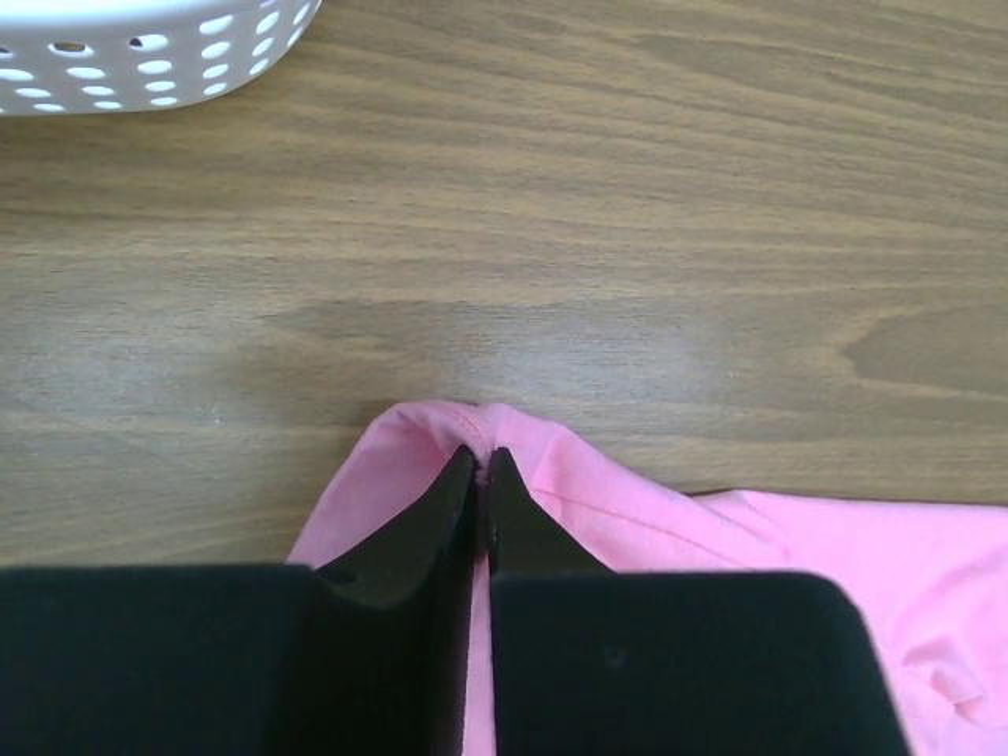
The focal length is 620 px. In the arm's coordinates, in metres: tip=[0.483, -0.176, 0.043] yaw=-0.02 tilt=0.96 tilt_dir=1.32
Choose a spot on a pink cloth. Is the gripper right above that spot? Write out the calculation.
Pink cloth: at (922, 567)
Spot straight below the gripper: (458, 447)
Error right in the picture ~ 0.170 m
Error up in the picture ~ -0.048 m
Picture right, in the arm's axes = (cos(yaw), sin(yaw)) = (cos(-0.02), sin(-0.02)) = (1.000, -0.020)
Picture up, in the arm's axes = (-sin(yaw), cos(yaw)) = (0.020, 1.000)
Move = error right * picture right + error up * picture up = 0.170 * (1.000, -0.020) + (-0.048) * (0.020, 1.000) = (0.169, -0.051) m
Goal = tip + move = (0.483, -0.176) + (0.169, -0.051) = (0.652, -0.227) m
Length of the move = sqrt(0.169**2 + (-0.051)**2) = 0.177 m
Lined up (within 0.02 m)? 0.177 >= 0.02, so no
